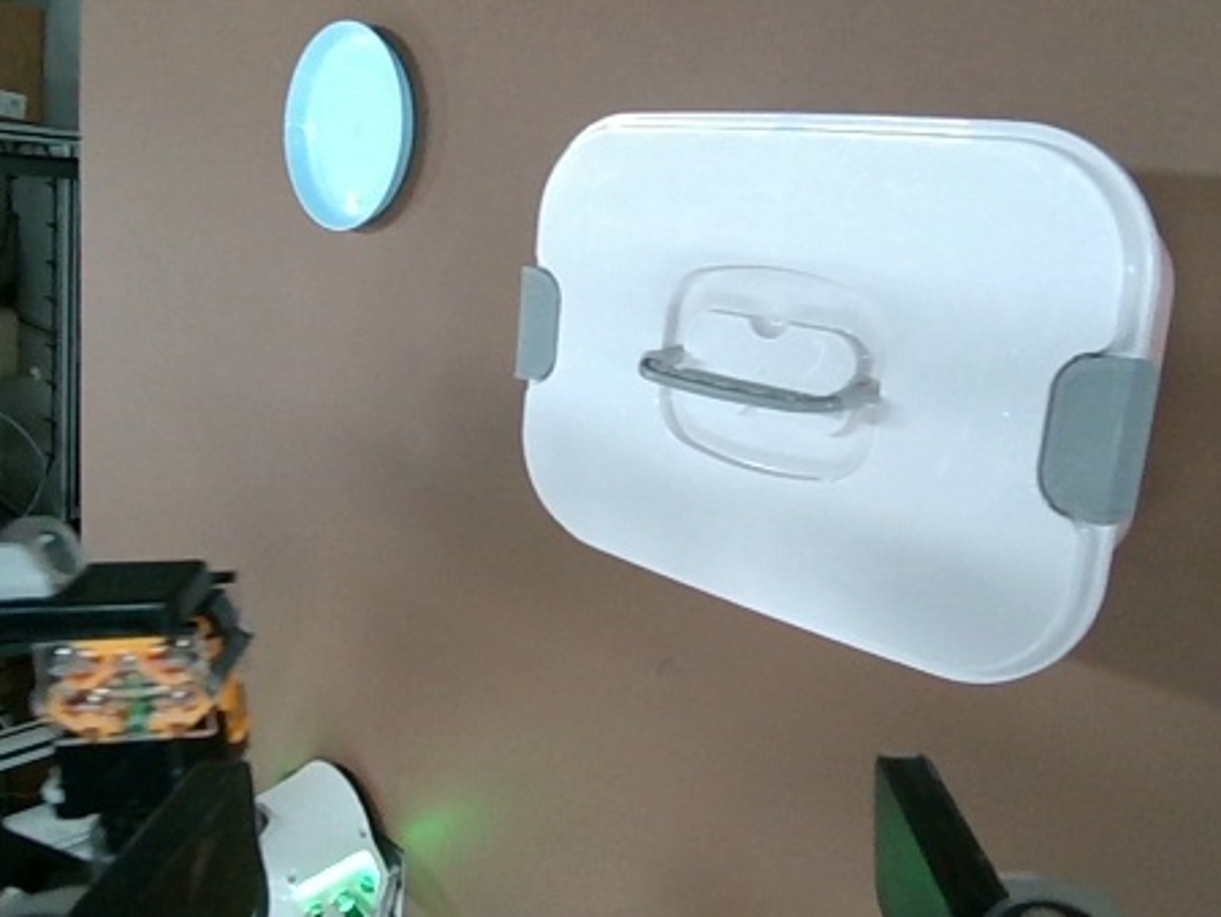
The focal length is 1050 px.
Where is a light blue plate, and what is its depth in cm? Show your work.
Position in the image: (348, 104)
Edge pixels: (350, 23), (350, 229)
Span in pixels = 229 - 23 = 206 px
True span ≈ 18.2 cm
Distance = focal length × true span / span in pixels = 1050 × 18.2 / 206 = 92.8 cm
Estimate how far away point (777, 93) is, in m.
0.666
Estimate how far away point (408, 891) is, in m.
1.005
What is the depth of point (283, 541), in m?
1.105
